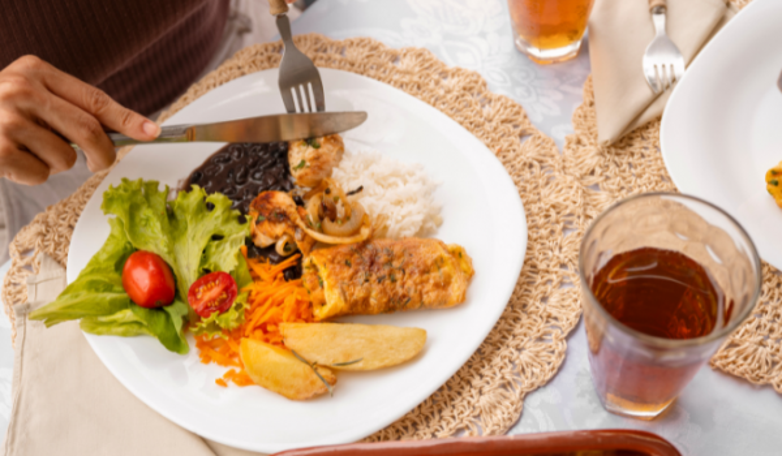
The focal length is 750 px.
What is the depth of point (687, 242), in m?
0.323
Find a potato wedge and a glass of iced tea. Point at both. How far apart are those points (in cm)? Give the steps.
Potato wedge: at (353, 344), depth ≈ 39.3 cm
Glass of iced tea: at (662, 295), depth ≈ 33.4 cm
Offset in the image plane ≈ 14.3 cm
Depth offset = 39.3 - 33.4 = 5.9 cm
Straight-line distance = √(offset in the image plane² + depth offset²) = √(14.3² + 5.9²) = 15.5 cm
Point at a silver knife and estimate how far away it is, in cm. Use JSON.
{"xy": [256, 129], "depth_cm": 46.9}
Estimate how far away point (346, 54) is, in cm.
51.7
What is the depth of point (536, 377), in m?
0.387
